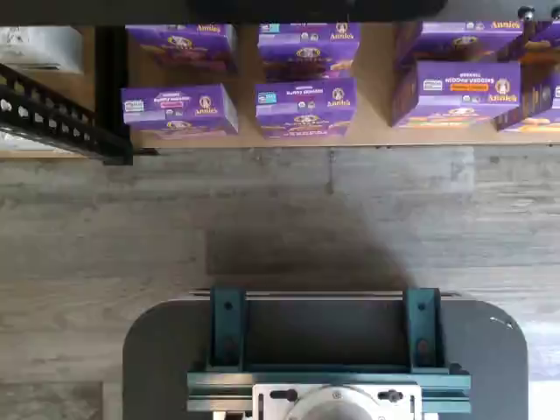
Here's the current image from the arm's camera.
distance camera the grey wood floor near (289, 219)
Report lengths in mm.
Estimated at 1022 millimetres.
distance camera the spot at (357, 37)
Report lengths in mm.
Estimated at 723 millimetres.
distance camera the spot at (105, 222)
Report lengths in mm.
Estimated at 1036 millimetres.
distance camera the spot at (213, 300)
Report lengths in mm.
Estimated at 652 millimetres.
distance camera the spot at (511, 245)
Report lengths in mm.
Estimated at 1008 millimetres.
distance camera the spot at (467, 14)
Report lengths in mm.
Estimated at 328 millimetres.
